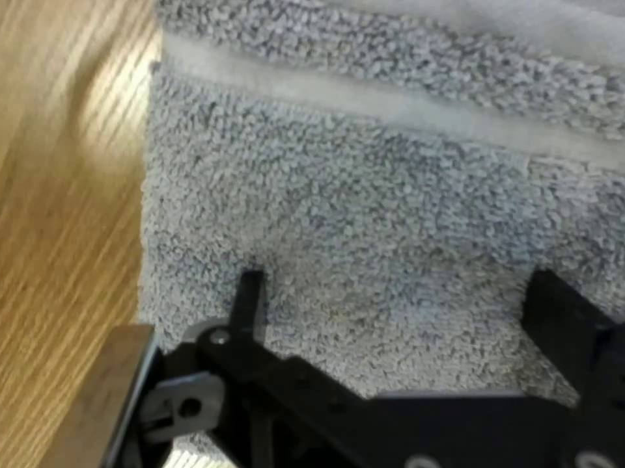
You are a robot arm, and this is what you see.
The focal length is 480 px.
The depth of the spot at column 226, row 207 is 15.9cm.
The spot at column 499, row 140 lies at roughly 14.5cm from the camera.
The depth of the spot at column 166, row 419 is 10.9cm.
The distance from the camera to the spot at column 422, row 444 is 7.5cm.
